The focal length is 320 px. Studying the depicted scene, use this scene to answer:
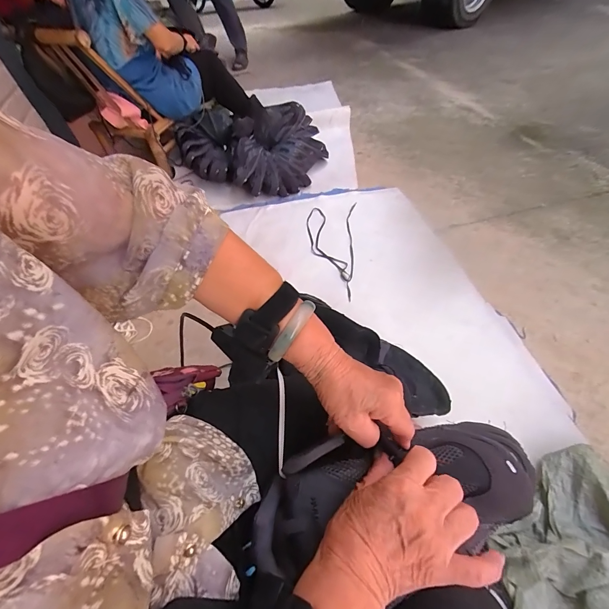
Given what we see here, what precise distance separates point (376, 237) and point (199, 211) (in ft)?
3.239

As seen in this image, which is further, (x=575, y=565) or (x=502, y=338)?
(x=502, y=338)

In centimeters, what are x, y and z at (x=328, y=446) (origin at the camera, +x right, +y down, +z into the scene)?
(2.3, 13.4, 30.3)

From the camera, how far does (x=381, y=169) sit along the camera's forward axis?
60.97 inches

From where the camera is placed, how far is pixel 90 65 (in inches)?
48.18

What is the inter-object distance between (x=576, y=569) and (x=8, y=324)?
0.872 m

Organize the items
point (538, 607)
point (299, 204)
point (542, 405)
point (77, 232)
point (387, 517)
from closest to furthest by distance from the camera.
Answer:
point (77, 232)
point (387, 517)
point (538, 607)
point (542, 405)
point (299, 204)

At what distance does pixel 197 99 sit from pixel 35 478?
1719mm

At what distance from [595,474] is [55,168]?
95.6 centimetres

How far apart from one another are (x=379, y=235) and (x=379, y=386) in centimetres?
97.4

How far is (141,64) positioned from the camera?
129.8 cm

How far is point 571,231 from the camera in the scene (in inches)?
47.60

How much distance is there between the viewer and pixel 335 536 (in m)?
0.240

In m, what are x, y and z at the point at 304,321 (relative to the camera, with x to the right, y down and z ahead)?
(0.000, 0.016, 0.298)

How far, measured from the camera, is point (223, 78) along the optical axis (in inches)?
62.72

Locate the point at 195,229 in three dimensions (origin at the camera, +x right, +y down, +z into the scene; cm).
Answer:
(-9.1, -6.3, 27.0)

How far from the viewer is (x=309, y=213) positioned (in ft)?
4.352

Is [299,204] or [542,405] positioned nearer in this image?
[542,405]

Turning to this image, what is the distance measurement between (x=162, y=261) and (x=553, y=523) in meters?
0.836

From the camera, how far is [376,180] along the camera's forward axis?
1455 millimetres

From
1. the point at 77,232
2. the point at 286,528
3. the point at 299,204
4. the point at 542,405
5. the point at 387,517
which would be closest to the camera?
the point at 77,232

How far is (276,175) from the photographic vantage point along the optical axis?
137.7 centimetres
